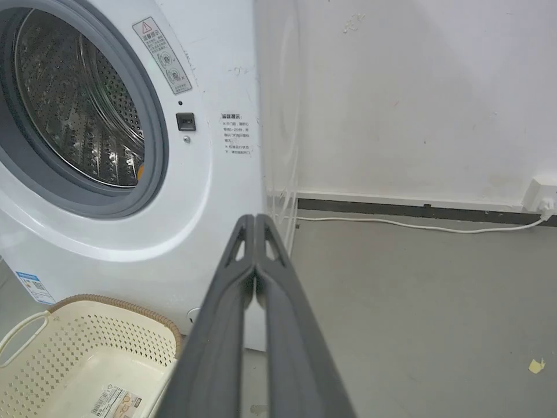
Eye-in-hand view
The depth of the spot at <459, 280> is 74.6 cm.
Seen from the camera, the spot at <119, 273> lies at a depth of 50.2 cm.
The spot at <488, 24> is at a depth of 65.2 cm.
